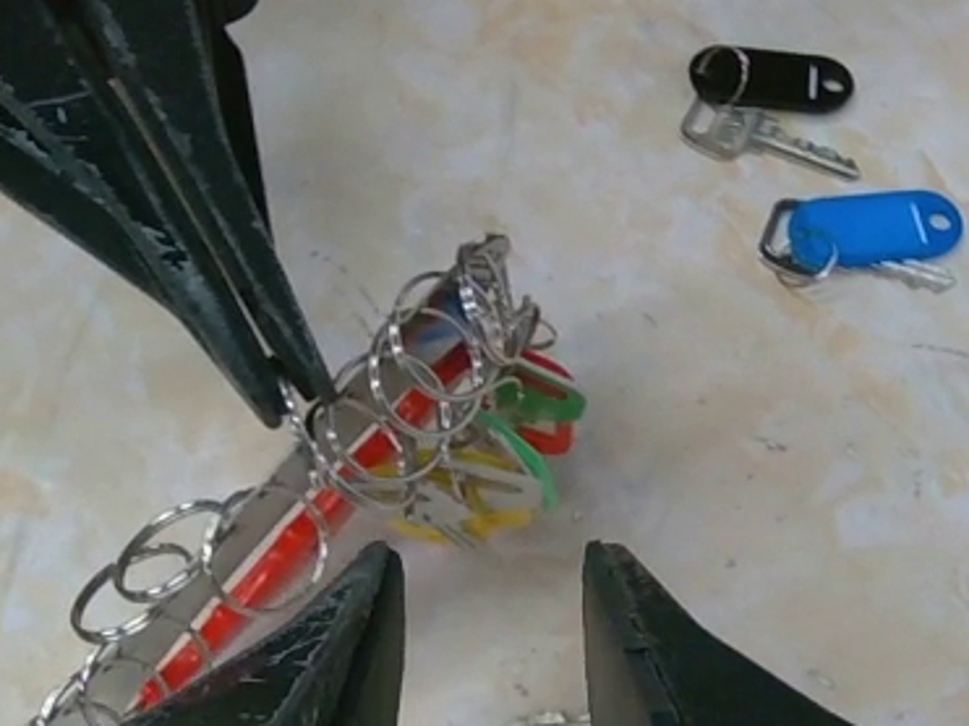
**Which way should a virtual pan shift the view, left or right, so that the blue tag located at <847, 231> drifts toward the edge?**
left

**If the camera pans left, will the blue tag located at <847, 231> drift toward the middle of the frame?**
no

